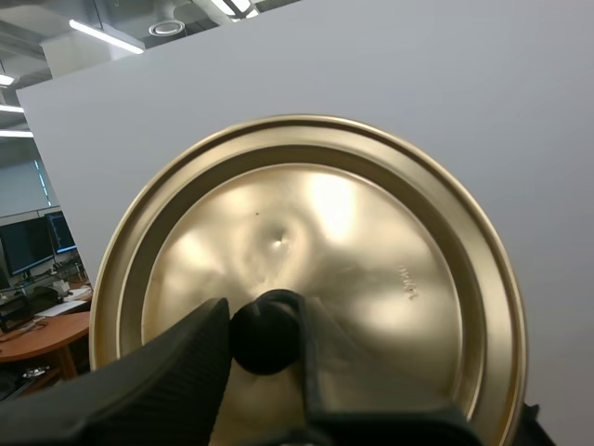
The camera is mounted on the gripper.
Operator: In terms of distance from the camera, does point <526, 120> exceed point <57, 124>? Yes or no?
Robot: no
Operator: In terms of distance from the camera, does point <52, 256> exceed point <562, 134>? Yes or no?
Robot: yes
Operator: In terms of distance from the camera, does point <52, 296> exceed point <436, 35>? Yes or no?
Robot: yes
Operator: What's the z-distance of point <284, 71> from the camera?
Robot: 505 millimeters
